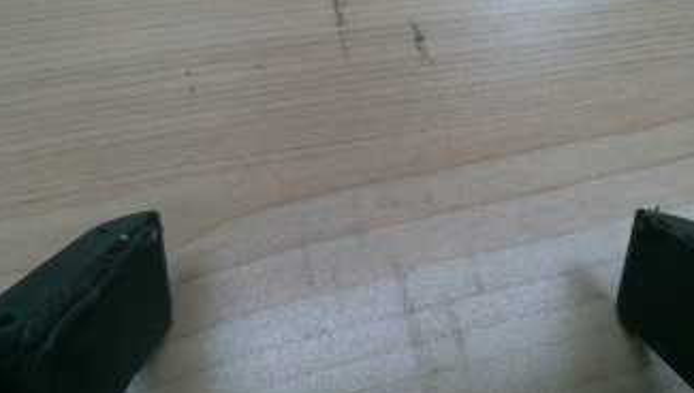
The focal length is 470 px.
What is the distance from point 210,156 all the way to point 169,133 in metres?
0.013

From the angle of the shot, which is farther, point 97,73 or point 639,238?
point 97,73

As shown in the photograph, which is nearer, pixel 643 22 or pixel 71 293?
pixel 71 293

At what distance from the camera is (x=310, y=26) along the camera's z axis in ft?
0.441

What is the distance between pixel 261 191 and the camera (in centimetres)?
11.1

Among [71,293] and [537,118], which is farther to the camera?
[537,118]

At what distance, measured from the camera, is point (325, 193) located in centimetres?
11.0

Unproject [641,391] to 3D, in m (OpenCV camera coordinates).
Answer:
(0.057, 0.038, 0.089)

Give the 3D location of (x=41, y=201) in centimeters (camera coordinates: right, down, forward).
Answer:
(-7.3, 0.1, 11.0)

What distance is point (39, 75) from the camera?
0.127 metres

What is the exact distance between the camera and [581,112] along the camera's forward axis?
120mm

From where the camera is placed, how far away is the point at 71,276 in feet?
0.207

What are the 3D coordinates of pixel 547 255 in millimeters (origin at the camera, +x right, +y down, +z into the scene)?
(44, 13, 102)

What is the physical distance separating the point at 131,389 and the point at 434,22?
120 mm

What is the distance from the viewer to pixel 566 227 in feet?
0.345

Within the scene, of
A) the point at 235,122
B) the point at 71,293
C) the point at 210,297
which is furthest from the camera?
the point at 235,122

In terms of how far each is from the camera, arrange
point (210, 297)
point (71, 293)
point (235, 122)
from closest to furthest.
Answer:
point (71, 293) → point (210, 297) → point (235, 122)

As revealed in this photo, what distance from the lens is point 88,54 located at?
130 mm

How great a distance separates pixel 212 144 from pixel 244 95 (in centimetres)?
1.7

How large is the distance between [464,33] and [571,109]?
1.44 inches

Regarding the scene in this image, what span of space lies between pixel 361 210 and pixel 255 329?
3.5cm

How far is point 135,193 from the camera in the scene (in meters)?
0.111

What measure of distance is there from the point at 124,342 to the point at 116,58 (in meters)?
0.090
